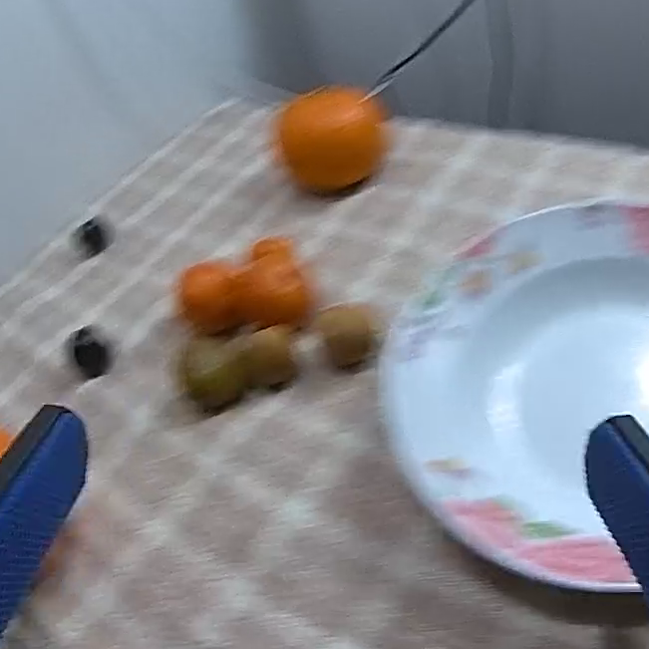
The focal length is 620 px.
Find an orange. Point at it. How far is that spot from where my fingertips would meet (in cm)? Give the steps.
Where the fingertips would meet: pixel (336, 412), depth ≈ 12.9 cm
Orange: pixel (329, 142), depth ≈ 35.8 cm
Forward = object depth - fingertip depth = 35.8 - 12.9 = 22.9 cm
Right of the fingertips ≈ -0.2 cm
Down from the fingertips ≈ -9.6 cm
Total distance = √(forward² + right² + down²) = √(22.9² + (-0.2)² + (-9.6)²) = 24.8 cm
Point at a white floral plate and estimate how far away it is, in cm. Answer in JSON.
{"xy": [573, 317], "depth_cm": 24.7}
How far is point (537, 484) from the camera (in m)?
0.20
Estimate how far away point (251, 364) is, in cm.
27.4
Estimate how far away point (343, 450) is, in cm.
24.6
